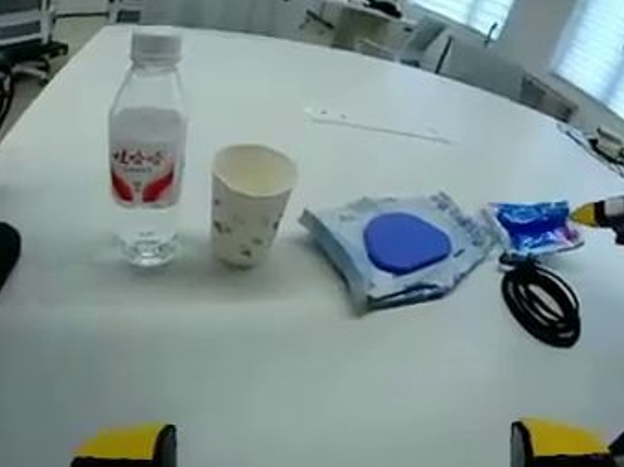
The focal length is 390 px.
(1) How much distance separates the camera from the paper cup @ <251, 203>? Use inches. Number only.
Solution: 10
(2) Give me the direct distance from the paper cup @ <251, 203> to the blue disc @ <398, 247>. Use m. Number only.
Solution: 0.17
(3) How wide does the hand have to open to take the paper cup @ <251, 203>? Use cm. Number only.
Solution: 5
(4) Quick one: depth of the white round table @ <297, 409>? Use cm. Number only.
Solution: 23
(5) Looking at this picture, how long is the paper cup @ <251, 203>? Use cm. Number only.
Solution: 10
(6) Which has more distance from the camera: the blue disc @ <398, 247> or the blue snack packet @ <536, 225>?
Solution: blue snack packet
